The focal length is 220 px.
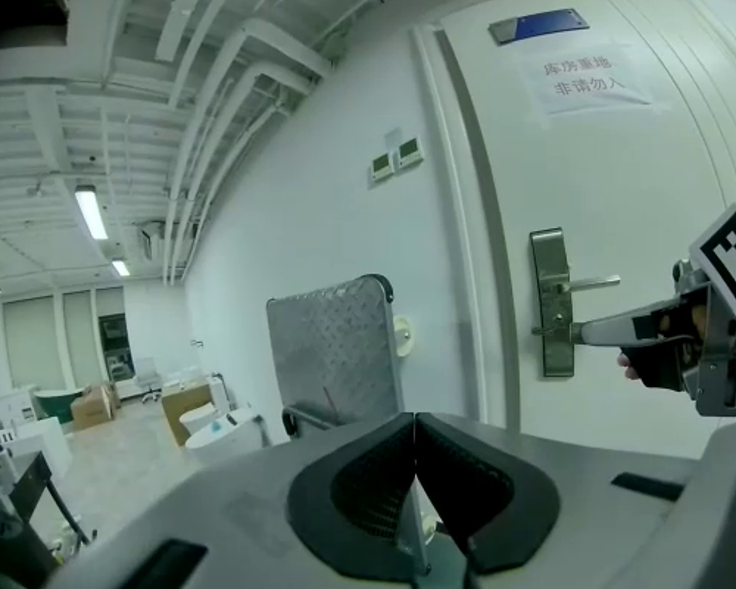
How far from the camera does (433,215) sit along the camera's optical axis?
58.1 cm

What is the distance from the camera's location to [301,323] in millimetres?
724

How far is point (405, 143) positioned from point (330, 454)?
0.777 metres

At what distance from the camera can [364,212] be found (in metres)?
0.752

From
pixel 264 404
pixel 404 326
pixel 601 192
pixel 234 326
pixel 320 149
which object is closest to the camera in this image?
pixel 601 192

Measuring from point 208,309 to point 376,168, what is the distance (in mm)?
2842

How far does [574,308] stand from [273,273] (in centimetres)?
131.0

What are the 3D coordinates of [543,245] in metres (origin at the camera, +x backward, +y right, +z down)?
(-0.371, 0.361, -0.109)

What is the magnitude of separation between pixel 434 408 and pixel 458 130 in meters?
0.810

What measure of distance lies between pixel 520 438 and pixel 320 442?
0.257 feet

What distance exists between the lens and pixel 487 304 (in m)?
0.483

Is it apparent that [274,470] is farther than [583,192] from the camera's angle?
No

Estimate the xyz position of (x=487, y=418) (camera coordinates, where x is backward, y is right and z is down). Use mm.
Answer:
(-489, 312, 338)

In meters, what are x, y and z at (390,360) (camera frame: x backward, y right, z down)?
(-0.486, 0.049, 0.148)

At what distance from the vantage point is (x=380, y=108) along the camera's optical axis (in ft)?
2.236

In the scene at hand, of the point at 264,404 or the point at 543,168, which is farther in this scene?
the point at 264,404

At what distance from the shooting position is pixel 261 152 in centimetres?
135.0

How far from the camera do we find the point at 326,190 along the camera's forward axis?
0.888 meters

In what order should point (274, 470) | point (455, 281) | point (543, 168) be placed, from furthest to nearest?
point (455, 281) → point (543, 168) → point (274, 470)

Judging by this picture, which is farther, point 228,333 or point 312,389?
point 228,333

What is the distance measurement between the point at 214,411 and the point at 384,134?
2.779m

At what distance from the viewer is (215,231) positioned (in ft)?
7.034

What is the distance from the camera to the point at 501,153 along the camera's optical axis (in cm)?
41.7
